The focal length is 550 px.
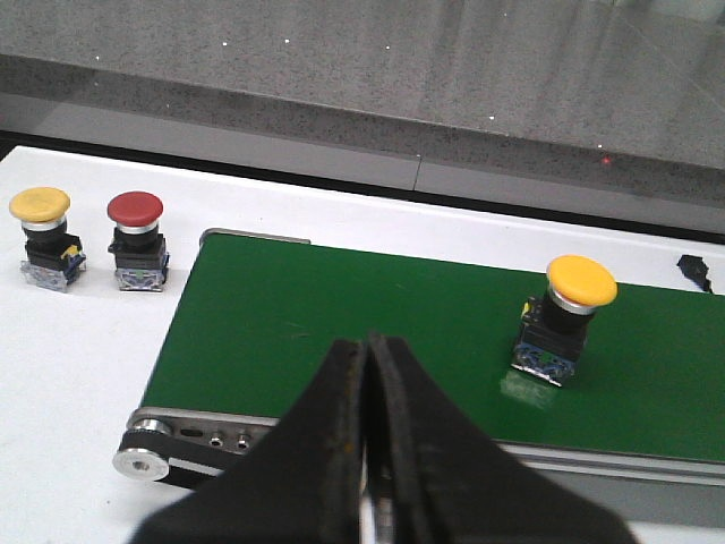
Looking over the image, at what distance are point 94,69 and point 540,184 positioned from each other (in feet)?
1.49

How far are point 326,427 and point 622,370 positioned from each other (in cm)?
33.9

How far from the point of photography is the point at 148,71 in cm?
53.4

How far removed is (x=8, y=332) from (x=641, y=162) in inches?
22.58

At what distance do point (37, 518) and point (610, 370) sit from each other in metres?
0.35

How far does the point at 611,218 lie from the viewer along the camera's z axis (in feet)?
2.03

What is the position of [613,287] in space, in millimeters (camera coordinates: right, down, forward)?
(143, 23, 319)

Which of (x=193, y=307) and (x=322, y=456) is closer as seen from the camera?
(x=322, y=456)

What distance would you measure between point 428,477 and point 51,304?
1.421 feet

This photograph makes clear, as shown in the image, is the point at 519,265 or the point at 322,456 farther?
the point at 519,265

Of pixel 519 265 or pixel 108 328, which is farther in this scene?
pixel 519 265

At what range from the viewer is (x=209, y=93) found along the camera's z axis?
53.4 centimetres

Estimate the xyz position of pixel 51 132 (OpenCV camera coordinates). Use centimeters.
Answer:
(-32.2, -11.8, 57.8)

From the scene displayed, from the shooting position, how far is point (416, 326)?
1.205 ft

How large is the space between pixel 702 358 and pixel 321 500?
0.40 meters

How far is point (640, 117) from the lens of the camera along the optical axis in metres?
0.63

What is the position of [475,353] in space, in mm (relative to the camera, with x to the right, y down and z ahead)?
(72, 68, 358)

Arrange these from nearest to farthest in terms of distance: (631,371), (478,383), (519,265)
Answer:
(478,383)
(631,371)
(519,265)

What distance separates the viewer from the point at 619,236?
610 mm

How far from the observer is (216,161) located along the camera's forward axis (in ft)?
1.94

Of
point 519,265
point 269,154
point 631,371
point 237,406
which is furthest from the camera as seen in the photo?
point 269,154

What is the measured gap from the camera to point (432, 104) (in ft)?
1.89

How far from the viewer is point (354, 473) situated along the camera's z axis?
0.07 meters
